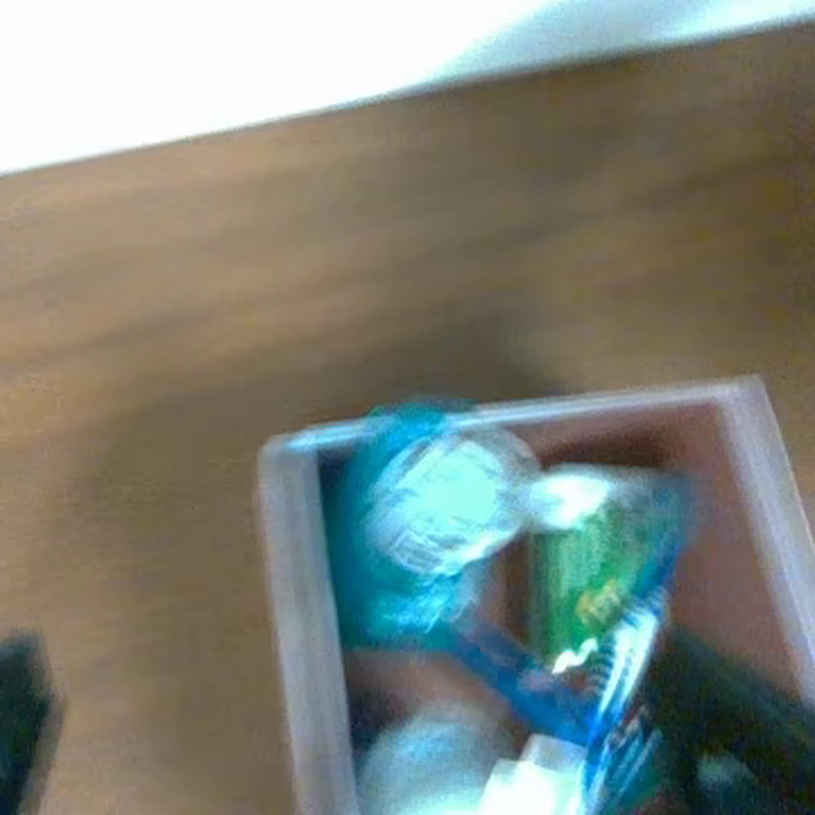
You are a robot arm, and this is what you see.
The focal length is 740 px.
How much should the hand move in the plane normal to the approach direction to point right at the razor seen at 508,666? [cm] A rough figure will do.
7 cm right, 18 cm down

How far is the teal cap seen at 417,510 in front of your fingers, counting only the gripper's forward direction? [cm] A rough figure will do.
7 cm

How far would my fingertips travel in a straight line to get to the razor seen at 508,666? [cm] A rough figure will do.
27 cm

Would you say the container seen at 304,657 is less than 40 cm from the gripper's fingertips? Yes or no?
Yes

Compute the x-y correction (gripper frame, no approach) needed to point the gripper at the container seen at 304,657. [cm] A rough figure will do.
2 cm left, 11 cm down

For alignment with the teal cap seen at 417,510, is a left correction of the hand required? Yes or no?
No

